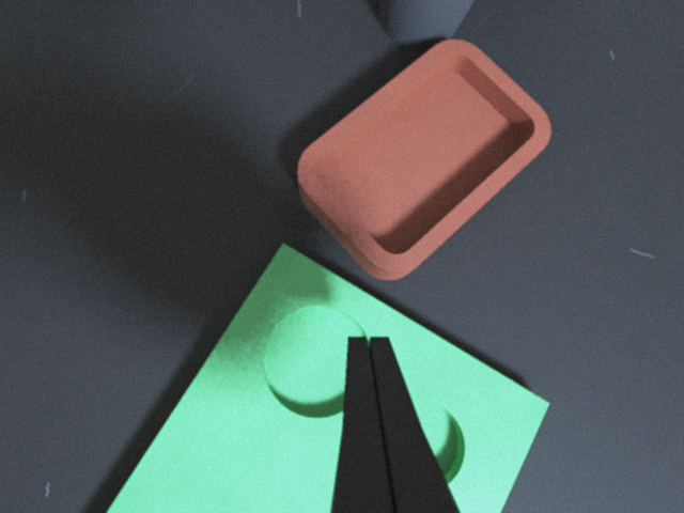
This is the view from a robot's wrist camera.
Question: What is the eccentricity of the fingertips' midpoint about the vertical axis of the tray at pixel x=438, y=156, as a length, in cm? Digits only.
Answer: 9.1

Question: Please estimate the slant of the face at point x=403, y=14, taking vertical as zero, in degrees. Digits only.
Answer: 5

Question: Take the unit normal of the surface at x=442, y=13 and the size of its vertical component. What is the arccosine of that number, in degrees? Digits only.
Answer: 86

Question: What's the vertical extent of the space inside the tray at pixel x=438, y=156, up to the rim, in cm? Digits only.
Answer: 1.2

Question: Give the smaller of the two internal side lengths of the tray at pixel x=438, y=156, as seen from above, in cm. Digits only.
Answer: 5.2

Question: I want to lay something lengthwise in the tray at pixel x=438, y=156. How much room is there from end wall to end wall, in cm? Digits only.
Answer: 9.0

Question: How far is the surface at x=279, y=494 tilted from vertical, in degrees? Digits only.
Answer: 90

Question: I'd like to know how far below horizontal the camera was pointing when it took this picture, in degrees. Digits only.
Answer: 77

